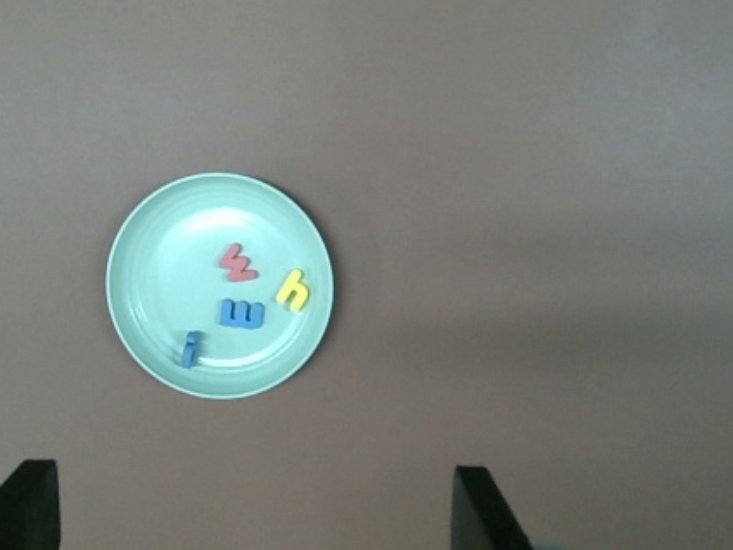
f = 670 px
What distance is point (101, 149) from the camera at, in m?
0.577 m
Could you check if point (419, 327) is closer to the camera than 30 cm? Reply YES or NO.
NO
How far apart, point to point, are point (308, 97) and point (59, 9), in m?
0.235 m
